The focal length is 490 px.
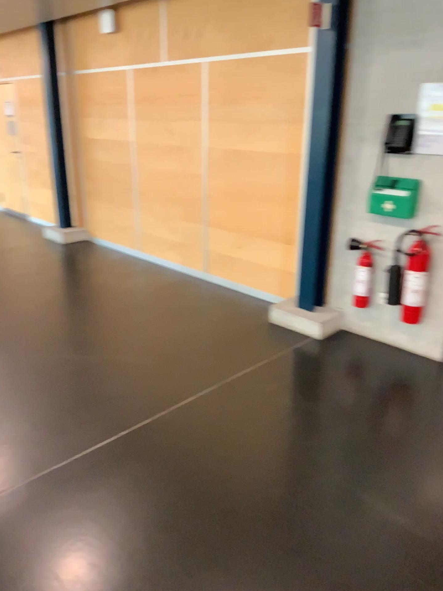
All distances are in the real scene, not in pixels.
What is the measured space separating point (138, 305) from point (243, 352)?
1247 mm

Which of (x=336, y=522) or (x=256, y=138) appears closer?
(x=336, y=522)

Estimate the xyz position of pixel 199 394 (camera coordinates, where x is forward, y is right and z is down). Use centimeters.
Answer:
(301, -14, 60)

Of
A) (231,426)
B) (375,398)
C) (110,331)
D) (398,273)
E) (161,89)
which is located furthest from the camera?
(161,89)

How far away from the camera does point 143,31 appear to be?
4725 millimetres

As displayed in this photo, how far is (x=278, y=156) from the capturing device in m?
4.09

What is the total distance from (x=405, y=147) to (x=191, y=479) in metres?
2.46

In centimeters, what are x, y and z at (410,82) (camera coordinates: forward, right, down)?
(314, 121, -137)

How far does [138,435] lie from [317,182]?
2176 millimetres

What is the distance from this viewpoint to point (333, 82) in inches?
134

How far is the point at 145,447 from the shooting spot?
2513 millimetres

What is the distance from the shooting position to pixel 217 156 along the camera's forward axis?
4560mm

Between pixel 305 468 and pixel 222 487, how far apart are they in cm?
42

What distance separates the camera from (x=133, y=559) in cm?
188

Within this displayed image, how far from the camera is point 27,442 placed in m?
2.52

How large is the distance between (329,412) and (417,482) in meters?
0.64

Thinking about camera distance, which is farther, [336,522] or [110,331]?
[110,331]

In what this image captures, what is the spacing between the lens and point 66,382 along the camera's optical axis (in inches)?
122

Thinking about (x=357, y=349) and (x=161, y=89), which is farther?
(x=161, y=89)

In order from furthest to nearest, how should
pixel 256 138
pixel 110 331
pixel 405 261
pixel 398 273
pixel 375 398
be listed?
pixel 256 138 → pixel 110 331 → pixel 398 273 → pixel 405 261 → pixel 375 398

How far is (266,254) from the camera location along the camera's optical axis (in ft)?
14.5

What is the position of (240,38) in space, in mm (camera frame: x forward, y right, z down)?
(3952, 157, -2079)

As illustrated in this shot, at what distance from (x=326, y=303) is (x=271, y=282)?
28.0 inches
